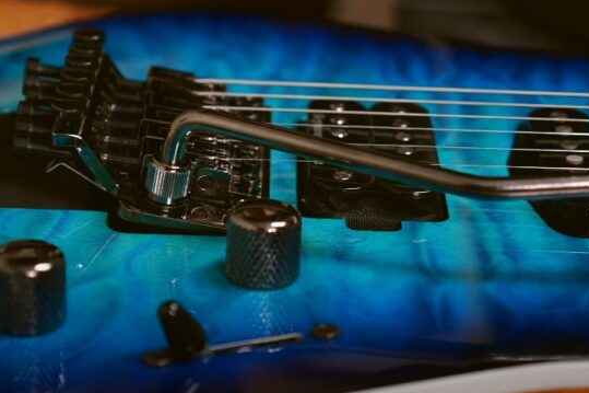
* **viewer distance to the knob top at column 26, row 287 (cm):** 36.9
* **camera-to-tremolo bridge baseplate distance (cm):** 44.6
* **measured distance the tremolo bridge baseplate at column 134, row 130 to the black pickup cover at column 364, row 187 (cm):** 6.5
* **camera depth of the black pickup cover at column 364, row 187 (cm):** 43.0
* **distance camera to the surface at column 532, row 62 (cm):** 52.6
